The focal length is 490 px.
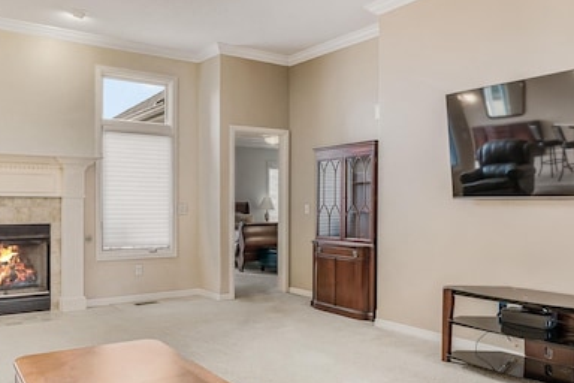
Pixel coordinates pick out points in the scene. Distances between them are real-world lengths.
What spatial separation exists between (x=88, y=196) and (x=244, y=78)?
8.05 ft

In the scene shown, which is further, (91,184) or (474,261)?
(91,184)

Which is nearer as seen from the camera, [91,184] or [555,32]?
[555,32]

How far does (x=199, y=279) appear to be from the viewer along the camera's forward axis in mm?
6434

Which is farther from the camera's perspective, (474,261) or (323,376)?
(474,261)

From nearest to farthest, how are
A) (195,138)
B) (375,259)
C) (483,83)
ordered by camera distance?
(483,83) → (375,259) → (195,138)

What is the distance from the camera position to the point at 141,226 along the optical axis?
596 cm

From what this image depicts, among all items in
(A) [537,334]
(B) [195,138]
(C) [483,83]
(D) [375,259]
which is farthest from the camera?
(B) [195,138]

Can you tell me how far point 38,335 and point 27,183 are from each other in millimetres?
1738

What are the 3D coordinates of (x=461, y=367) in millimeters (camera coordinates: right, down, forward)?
(1260, 1298, 3873)

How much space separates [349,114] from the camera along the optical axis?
6003 mm

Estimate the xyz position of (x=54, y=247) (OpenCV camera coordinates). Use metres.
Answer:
(-2.61, 0.63, 5.24)

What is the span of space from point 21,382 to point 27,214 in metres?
3.49

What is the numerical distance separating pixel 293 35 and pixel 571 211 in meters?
3.40

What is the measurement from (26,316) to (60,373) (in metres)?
3.33

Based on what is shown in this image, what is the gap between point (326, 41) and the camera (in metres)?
6.10

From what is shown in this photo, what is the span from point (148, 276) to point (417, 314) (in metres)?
3.17

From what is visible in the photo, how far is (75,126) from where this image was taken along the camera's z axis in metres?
5.38

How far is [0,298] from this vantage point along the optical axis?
4.91m

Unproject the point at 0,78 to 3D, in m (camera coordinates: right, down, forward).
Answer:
(-3.04, -1.20, 4.89)

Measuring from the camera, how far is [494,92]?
405 centimetres

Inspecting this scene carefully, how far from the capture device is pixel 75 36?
5.37m

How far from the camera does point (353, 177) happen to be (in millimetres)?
5586
